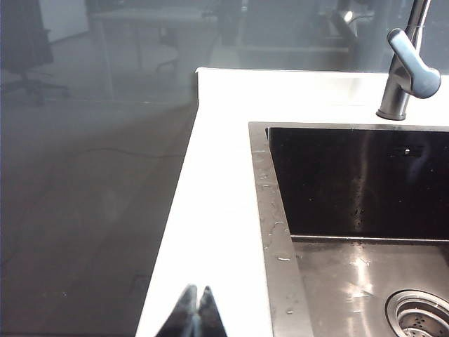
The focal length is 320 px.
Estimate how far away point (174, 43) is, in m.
0.568
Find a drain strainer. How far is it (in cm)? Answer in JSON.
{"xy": [417, 314], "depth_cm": 45.1}
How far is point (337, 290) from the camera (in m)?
0.477
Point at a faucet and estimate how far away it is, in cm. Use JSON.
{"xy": [410, 77], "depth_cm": 45.1}
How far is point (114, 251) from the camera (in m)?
0.801
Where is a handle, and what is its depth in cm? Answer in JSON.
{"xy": [424, 82], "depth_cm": 44.2}
